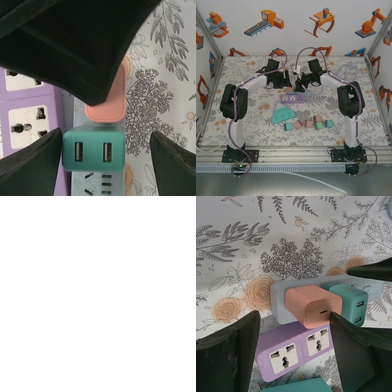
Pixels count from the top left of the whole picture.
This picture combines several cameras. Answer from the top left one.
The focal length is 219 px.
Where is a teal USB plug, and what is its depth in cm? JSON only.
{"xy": [94, 151], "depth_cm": 13.7}
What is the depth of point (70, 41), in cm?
9.3
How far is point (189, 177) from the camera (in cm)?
8.0
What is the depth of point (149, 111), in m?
0.213
